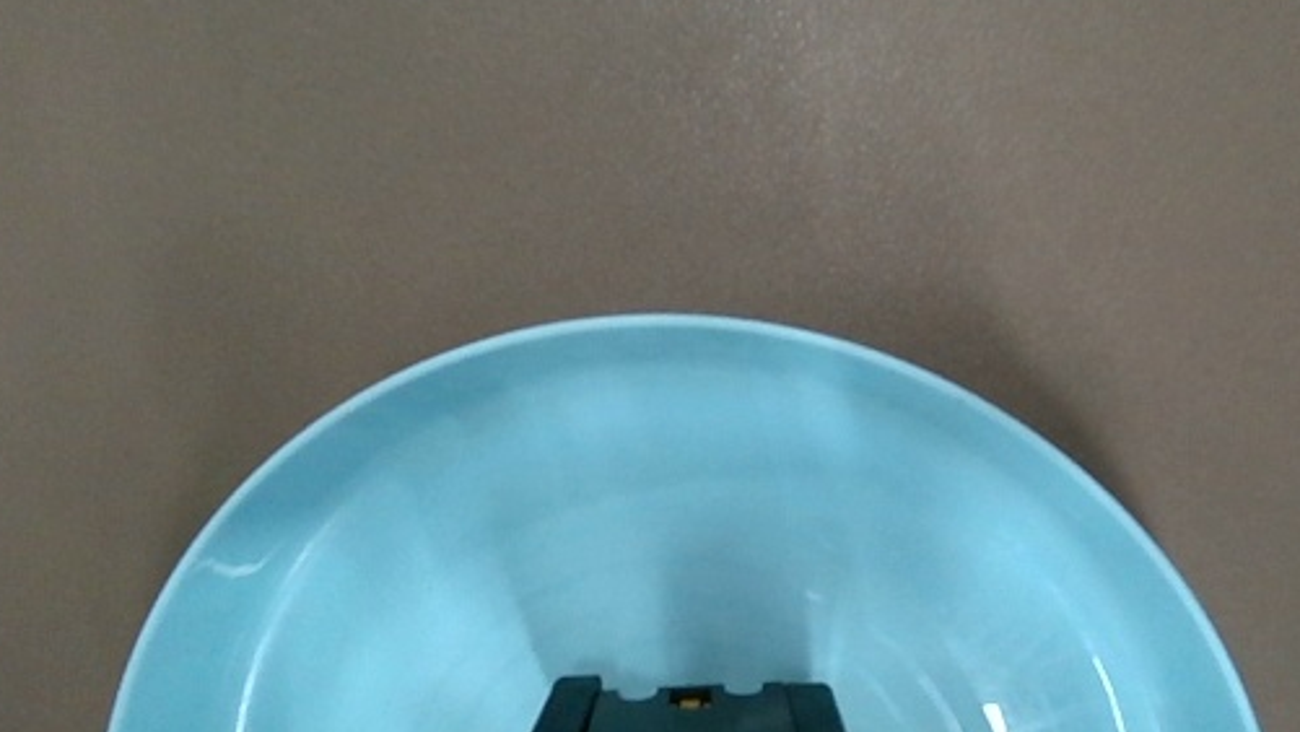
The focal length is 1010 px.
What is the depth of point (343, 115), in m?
0.162
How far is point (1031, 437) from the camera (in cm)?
14.7
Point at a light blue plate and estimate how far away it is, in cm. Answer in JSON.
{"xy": [631, 499], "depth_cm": 16.3}
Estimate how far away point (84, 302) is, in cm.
16.8
